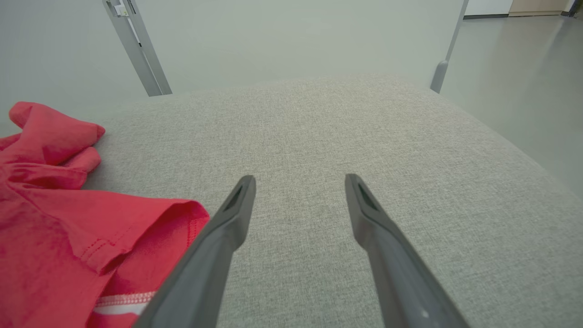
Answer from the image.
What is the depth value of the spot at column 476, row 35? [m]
2.257m

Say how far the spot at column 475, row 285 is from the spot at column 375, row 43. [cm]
76.8cm

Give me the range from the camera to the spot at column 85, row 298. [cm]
13.2cm

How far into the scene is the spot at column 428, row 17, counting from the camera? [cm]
70.0cm

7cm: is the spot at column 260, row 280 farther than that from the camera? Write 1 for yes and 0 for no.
1

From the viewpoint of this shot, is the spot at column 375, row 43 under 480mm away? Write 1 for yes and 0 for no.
0

